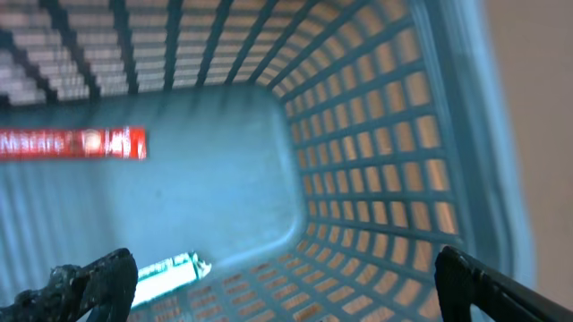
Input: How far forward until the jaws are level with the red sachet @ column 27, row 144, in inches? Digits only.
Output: 7.3
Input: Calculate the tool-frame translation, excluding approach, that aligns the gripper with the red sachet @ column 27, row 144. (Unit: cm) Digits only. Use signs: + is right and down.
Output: -25.1, 3.5
